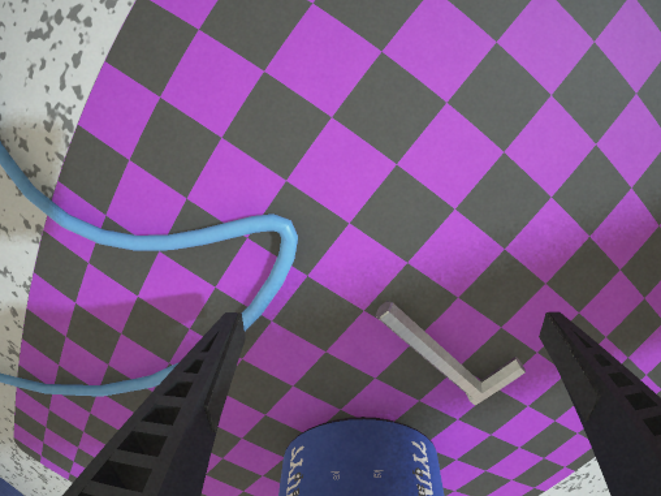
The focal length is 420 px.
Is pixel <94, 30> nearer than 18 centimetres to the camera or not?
yes
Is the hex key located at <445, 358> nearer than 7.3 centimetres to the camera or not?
no
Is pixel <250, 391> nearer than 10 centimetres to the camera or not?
no
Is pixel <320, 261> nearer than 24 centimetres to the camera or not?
yes
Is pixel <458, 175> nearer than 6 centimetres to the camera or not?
no
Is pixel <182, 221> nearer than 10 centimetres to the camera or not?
no
